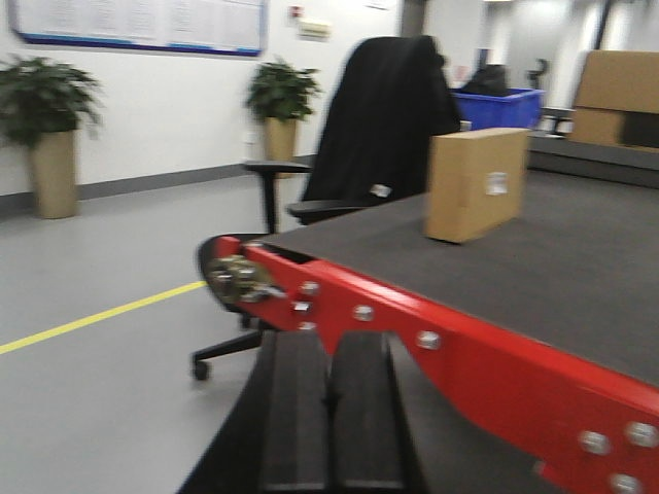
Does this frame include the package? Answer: Yes.
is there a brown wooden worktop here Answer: No.
